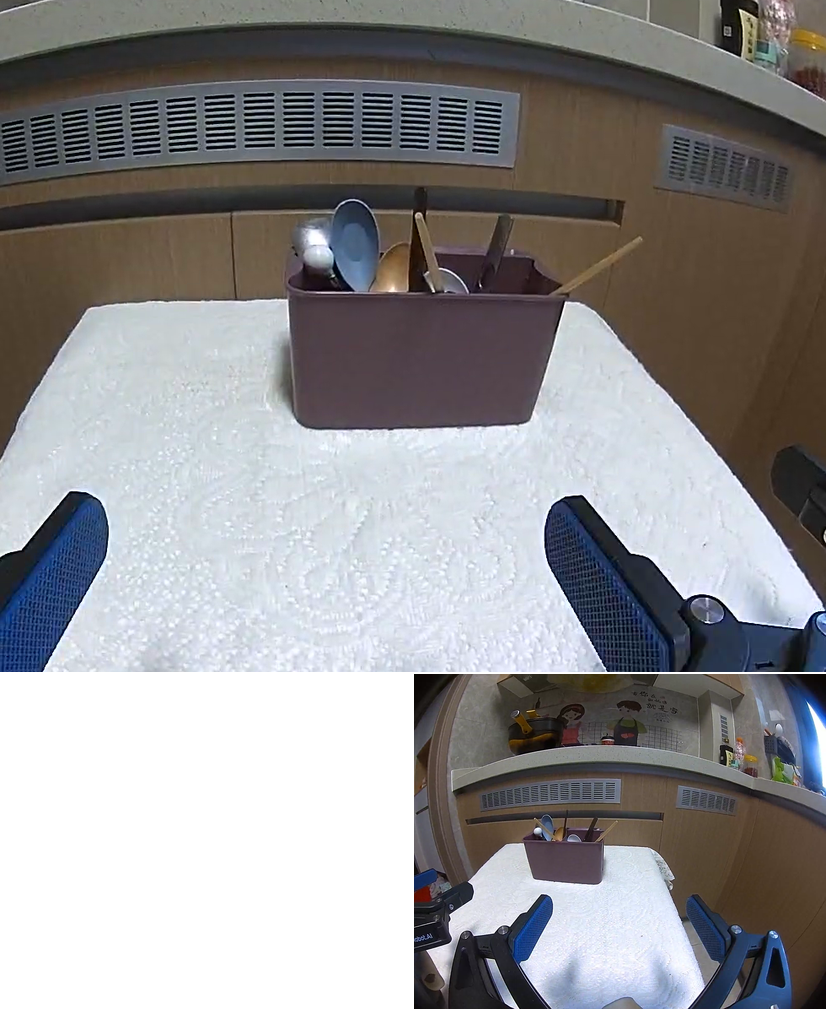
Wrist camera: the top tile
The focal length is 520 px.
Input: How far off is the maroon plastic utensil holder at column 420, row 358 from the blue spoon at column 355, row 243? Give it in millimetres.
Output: 89 millimeters.
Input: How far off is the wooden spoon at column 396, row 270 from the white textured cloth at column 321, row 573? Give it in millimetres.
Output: 211 millimeters.
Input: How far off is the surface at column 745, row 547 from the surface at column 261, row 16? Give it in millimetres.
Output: 541 millimeters.
